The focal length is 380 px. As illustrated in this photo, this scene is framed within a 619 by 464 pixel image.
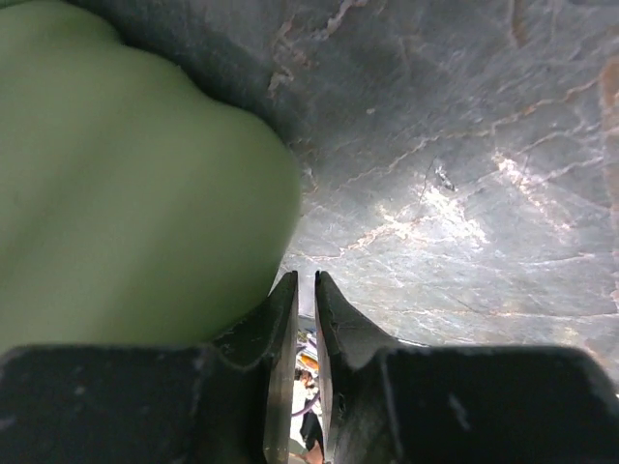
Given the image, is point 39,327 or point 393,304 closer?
point 39,327

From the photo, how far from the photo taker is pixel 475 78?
0.241 feet

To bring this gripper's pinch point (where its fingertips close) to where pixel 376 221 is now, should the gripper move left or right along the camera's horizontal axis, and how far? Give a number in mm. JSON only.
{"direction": "right", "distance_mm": 29}

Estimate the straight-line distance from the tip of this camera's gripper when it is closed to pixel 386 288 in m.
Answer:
0.090

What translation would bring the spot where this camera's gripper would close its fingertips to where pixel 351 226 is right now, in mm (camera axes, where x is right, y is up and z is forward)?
(21, 20, 19)

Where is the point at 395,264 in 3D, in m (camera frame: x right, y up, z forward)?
(0.041, -0.015, 0.182)

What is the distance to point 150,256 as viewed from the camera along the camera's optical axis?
0.098m

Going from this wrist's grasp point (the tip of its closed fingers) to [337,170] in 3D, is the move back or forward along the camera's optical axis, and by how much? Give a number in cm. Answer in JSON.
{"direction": "back", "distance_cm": 1.9}

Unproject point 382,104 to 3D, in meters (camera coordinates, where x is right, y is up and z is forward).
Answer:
(0.018, 0.031, 0.092)

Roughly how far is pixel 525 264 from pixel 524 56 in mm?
81

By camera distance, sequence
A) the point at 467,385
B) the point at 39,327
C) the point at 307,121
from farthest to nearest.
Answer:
the point at 307,121 → the point at 39,327 → the point at 467,385

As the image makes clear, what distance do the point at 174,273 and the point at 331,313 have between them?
0.043 meters

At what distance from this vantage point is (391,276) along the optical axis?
202 millimetres

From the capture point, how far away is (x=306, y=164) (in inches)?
5.39

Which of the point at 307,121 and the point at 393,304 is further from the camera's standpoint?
the point at 393,304

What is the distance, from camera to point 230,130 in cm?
10.9

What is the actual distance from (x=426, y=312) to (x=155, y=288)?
0.575ft

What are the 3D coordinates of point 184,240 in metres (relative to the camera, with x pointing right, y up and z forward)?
(-0.034, -0.002, 0.102)

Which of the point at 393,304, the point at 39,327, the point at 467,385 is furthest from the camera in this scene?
the point at 393,304

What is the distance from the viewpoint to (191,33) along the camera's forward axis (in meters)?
0.102

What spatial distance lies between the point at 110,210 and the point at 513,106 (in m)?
0.097

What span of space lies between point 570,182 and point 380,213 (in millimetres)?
66

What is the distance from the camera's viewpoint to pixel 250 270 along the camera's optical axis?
11.6 centimetres

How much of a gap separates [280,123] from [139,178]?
0.047 m

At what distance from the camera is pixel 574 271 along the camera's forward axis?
115 millimetres

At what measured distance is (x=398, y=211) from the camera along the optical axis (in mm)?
135

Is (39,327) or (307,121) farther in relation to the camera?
(307,121)
